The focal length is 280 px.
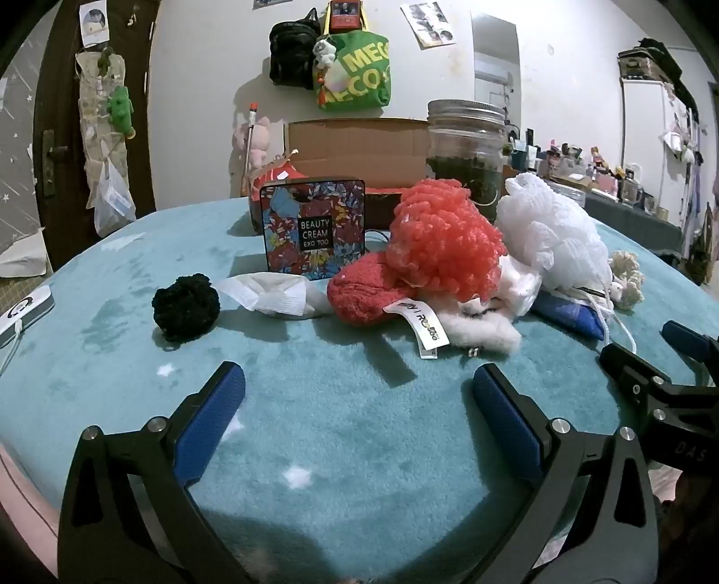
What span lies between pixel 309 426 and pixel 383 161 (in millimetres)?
492

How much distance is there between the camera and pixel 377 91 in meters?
0.956

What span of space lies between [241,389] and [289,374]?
22 mm

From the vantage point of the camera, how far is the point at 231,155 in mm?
1164

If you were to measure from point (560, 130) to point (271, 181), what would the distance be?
170.0cm

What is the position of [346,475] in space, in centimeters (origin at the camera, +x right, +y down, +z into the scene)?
(-0.3, 6.0, 7.4)

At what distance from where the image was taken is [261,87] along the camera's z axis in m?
1.008

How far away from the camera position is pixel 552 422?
6.1 cm

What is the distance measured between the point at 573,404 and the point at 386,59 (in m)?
1.300

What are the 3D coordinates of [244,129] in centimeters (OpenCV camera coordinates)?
(-51.8, -72.7, 105.9)

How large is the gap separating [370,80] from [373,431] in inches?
48.02

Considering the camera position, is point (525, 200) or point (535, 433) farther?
point (525, 200)

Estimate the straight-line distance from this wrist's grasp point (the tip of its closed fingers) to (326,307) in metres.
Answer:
0.036

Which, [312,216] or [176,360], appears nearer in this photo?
[176,360]

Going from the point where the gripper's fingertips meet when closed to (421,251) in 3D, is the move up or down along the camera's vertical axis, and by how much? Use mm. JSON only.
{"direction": "up", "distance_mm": 50}

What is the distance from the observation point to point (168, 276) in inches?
7.83

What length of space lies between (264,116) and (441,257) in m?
1.338

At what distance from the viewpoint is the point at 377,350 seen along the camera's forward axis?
129 mm

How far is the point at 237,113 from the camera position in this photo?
3.482ft

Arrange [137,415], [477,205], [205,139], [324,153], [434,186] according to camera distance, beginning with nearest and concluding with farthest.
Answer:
[137,415] → [434,186] → [477,205] → [324,153] → [205,139]

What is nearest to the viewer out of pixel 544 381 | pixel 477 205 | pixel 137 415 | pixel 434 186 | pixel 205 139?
pixel 137 415

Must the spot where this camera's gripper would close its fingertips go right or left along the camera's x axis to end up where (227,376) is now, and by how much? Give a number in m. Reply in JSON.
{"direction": "left", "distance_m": 0.048}

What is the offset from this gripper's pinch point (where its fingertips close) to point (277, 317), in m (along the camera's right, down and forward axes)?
(-0.045, -0.018, 0.021)

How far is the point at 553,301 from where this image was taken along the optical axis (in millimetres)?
142

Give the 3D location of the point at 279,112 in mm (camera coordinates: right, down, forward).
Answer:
(-364, -816, 1082)

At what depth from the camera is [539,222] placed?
0.439ft

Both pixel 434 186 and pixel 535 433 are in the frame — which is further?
pixel 434 186
